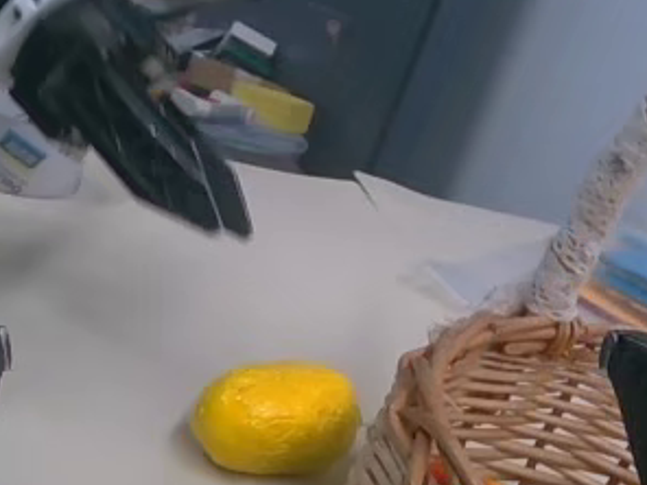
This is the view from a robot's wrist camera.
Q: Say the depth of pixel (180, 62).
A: 14.0 inches
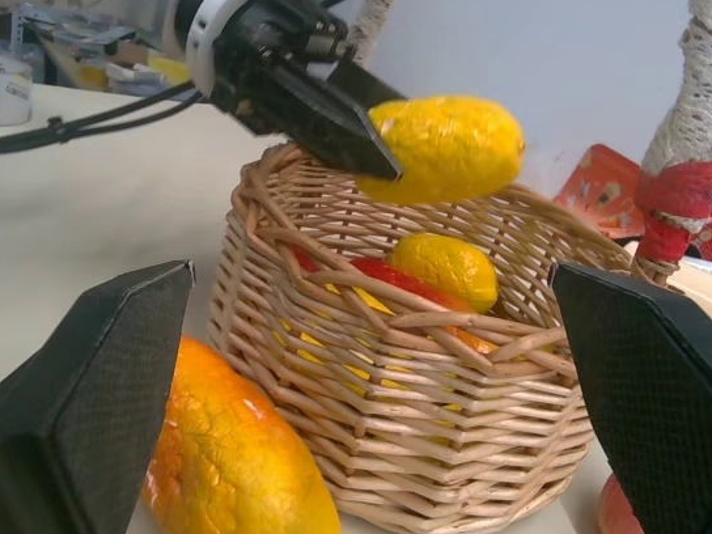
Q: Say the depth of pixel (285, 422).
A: 7.0 inches
